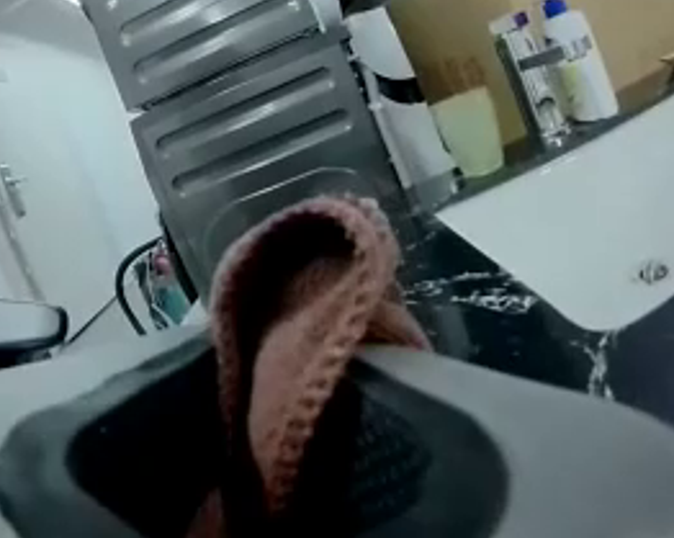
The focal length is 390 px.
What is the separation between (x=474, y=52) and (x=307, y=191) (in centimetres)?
43.2

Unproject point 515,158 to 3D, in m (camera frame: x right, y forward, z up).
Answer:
(0.237, 0.491, 0.131)

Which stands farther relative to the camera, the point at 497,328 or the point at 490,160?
the point at 490,160

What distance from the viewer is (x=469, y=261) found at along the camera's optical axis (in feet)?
1.043

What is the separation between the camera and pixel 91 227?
2.546 meters

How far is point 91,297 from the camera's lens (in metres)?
2.406

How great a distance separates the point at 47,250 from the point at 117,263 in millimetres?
720

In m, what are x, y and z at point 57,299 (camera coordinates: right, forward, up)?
(-1.674, 2.083, -0.294)

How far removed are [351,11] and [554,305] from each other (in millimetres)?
1520

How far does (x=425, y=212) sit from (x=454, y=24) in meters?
0.445

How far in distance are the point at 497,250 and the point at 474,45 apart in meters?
0.505

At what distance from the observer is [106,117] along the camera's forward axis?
300.0 centimetres

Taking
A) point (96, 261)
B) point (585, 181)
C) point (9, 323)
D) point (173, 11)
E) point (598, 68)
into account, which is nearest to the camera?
point (9, 323)

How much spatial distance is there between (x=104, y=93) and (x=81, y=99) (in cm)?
42.7

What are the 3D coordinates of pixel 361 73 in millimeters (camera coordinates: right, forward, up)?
(66, 771, 411)

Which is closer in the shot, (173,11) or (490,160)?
(490,160)

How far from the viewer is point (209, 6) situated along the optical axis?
64.6 cm

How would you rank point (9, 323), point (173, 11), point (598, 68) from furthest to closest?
point (173, 11) → point (598, 68) → point (9, 323)

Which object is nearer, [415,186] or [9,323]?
[9,323]

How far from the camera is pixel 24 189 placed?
1.919 m

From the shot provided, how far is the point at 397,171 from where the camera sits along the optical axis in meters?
0.825

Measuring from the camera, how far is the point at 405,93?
1.311 meters

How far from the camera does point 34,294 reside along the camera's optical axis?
6.245ft
